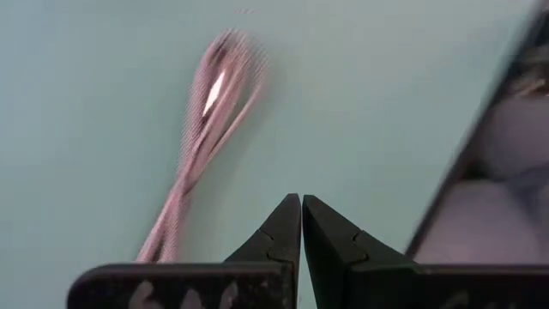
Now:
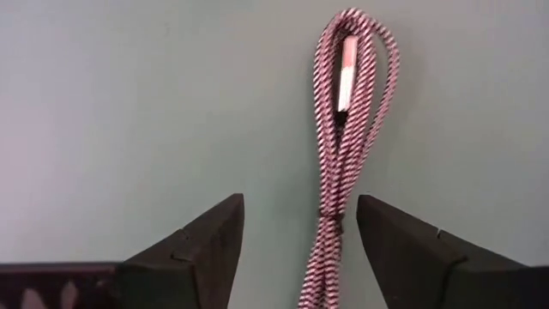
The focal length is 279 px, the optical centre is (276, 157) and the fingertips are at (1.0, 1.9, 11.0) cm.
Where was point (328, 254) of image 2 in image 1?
[174, 216]
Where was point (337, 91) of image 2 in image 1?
[205, 102]
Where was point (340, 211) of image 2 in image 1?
[186, 184]
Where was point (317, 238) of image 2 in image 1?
[165, 206]
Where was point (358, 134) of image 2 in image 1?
[214, 131]
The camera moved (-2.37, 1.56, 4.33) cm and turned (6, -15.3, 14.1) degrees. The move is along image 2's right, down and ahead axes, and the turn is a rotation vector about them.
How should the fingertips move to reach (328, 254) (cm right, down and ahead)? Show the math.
In image 1: (174, 216)
Lens distortion: small
Without the rotation = (174, 216) rotated by (-6, 15.3, -14.1) degrees = (270, 257)
Disparity in x = 270 - 328 = -58 px
Pixels from centre = 270 - 276 = -6 px
Depth = (focal length * move right - pixels from centre * move ahead) / disparity = (279 * (-2.37) - (-6) * 4.33) / (-58) = (-661.23 - (-25.98)) / (-58) = -635.25 / (-58) = 11.0 cm
Right of the camera = (x - centre x) * depth / focal length = (328 - 276) * 11.0 / 279 = 2.1 cm
Down from the camera = (y - centre y) * depth / focal length = (254 - 157) * 11.0 / 279 = 3.8 cm
From the fingertips = (right, down, depth) - fingertips = (2.1, 3.8, 11.0) - (1.0, 1.9, 11.0) = (1.1, 1.9, 0.0) cm
Is that point where the fingertips would close? maybe
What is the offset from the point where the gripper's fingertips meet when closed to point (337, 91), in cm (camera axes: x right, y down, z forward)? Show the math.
In image 1: (205, 102)
Lens distortion: small
Without the rotation = (205, 102) rotated by (-6, 15.3, -14.1) degrees = (274, 142)
Disparity in x = 274 - 337 = -63 px
Pixels from centre = 274 - 276 = -2 px
Depth = (focal length * move right - pixels from centre * move ahead) / disparity = (279 * (-2.37) - (-2) * 4.33) / (-63) = (-661.23 - (-8.66)) / (-63) = -652.57 / (-63) = 10.4 cm
Right of the camera = (x - centre x) * depth / focal length = (337 - 276) * 10.4 / 279 = 2.3 cm
Down from the camera = (y - centre y) * depth / focal length = (91 - 157) * 10.4 / 279 = -2.5 cm
From the fingertips = (right, down, depth) - fingertips = (2.3, -2.5, 10.4) - (1.0, 1.9, 11.0) = (1.3, -4.4, -0.6) cm
Is that point where the fingertips would close? no
